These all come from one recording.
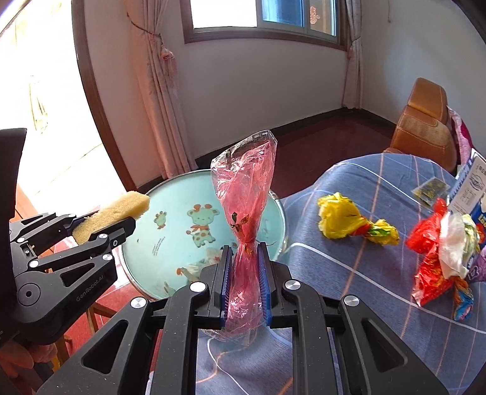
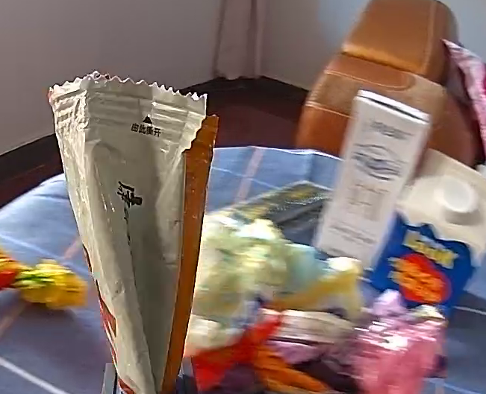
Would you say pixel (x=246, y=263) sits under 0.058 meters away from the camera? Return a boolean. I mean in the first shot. false
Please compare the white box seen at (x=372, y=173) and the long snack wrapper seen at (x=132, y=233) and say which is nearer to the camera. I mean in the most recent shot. the long snack wrapper
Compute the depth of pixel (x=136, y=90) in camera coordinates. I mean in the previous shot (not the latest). 0.745 meters
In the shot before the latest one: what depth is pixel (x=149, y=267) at 0.262 meters
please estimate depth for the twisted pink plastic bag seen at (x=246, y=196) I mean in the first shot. 0.111 meters
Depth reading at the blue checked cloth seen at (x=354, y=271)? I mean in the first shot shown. 0.161 meters
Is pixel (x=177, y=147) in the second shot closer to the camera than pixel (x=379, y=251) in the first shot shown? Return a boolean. true
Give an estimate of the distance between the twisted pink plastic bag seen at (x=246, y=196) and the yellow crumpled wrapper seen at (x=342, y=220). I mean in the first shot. 0.121 meters
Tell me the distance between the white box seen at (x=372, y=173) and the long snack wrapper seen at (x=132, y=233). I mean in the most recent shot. 0.274 meters
